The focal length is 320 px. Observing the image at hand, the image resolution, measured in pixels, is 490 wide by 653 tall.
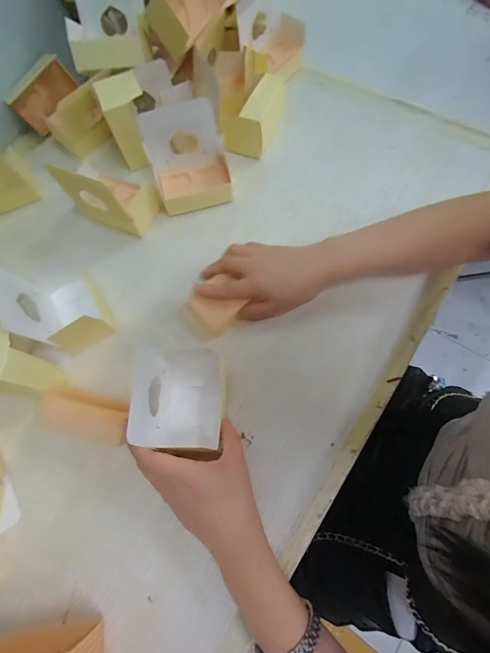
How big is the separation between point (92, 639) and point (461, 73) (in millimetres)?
934

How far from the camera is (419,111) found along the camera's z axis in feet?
1.603

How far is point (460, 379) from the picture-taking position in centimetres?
104.1

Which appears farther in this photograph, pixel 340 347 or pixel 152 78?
pixel 152 78

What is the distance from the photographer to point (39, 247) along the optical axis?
46.0cm

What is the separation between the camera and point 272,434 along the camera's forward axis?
0.348 meters

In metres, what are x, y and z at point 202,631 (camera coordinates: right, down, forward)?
(-0.039, 0.282, 0.294)

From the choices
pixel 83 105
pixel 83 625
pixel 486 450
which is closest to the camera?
pixel 486 450

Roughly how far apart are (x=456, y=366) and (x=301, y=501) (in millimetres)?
972

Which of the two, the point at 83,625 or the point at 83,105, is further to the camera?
the point at 83,105

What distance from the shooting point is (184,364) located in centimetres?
37.2

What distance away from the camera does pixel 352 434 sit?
345 millimetres

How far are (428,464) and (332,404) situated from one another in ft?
0.381

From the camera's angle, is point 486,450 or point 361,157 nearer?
point 486,450

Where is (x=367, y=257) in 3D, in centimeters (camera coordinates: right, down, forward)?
(13.1, -7.4, 34.2)

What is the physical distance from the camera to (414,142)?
18.68 inches

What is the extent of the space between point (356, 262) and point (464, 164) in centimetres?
28.3

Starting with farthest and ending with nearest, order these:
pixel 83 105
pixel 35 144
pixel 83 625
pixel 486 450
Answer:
pixel 35 144, pixel 83 105, pixel 83 625, pixel 486 450

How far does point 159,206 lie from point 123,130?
107 mm

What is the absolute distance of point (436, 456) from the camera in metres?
0.338

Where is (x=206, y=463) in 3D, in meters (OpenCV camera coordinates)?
(-0.035, 0.125, 0.289)

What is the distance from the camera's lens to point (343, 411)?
35.3 cm

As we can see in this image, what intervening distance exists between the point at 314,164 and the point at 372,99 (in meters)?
0.158
